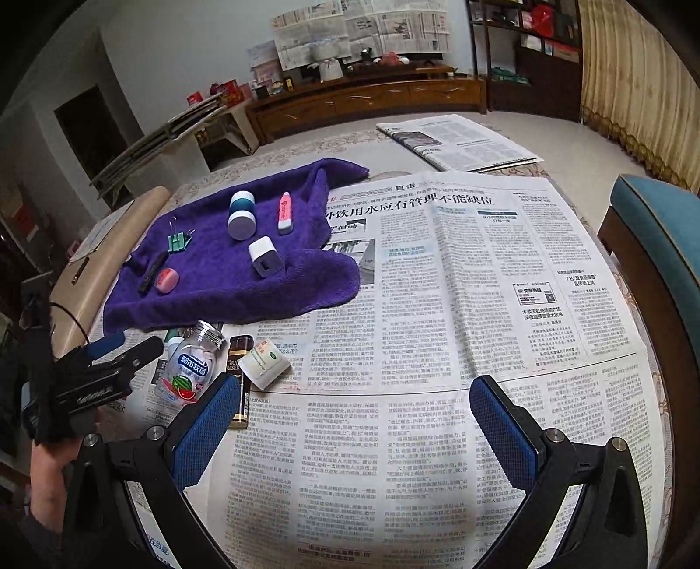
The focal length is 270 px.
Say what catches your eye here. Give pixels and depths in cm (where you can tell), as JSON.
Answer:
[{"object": "small white bottle", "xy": [266, 361], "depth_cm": 18.2}, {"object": "clear candy bottle", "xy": [190, 372]}, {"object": "dark brown tube", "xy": [239, 377]}, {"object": "loose newspaper", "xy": [455, 142], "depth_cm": 37.6}, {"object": "purple towel", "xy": [219, 280]}, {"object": "blue chair", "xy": [656, 228]}]

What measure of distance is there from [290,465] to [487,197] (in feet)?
1.09

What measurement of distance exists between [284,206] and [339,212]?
2.81 inches

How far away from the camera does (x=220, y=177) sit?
50.5 cm

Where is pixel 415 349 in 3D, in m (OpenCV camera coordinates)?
(0.044, 0.037, 0.192)

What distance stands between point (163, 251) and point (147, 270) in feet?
0.17

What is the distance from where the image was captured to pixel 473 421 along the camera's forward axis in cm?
15.1

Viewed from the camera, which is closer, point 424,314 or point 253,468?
point 253,468

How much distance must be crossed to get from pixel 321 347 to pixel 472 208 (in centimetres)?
21.8

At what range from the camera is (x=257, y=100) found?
5.225 ft

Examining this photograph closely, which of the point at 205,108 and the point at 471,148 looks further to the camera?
the point at 205,108

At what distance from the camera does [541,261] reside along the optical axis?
0.21 metres

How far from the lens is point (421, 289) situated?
222mm

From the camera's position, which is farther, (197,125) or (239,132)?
(239,132)

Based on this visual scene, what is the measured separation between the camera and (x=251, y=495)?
5.73 inches

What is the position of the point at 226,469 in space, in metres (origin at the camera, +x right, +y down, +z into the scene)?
(-0.099, 0.131, 0.160)

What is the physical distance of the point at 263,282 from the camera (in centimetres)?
21.1

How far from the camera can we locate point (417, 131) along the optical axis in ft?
1.41
